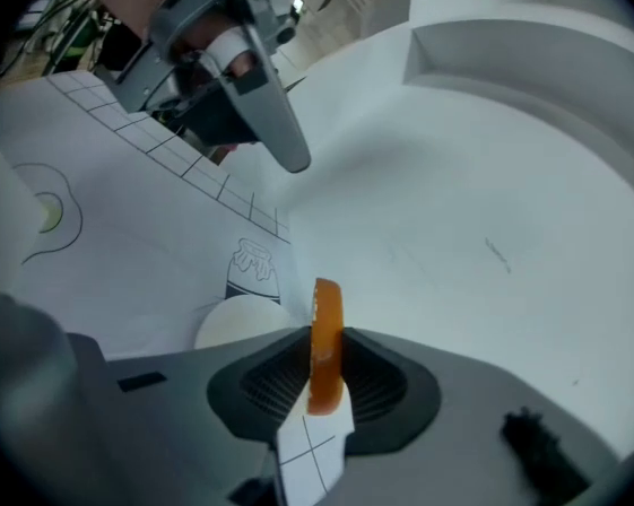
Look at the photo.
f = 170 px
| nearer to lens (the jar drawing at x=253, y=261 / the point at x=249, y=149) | The jar drawing at x=253, y=261 |
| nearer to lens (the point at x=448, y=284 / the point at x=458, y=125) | The point at x=448, y=284 |
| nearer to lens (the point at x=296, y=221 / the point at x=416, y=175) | The point at x=416, y=175 |
